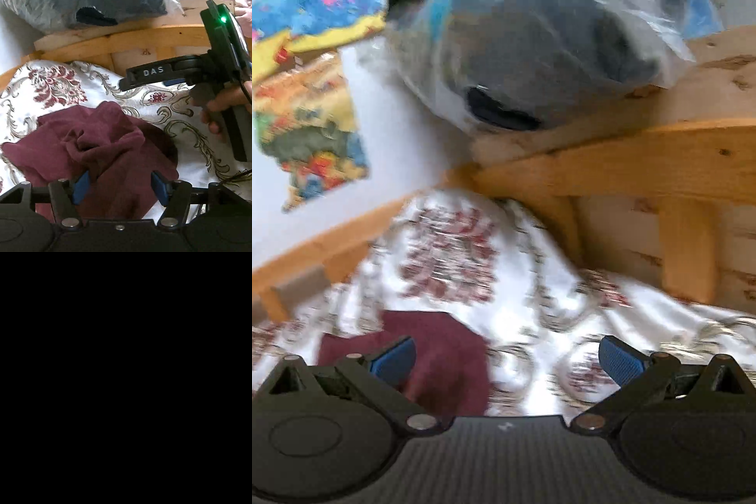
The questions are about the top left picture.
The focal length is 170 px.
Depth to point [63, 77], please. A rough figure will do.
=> 46 cm
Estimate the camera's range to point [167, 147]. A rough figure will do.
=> 25 cm
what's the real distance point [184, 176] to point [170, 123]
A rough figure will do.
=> 9 cm
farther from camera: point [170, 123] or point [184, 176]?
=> Point [170, 123]
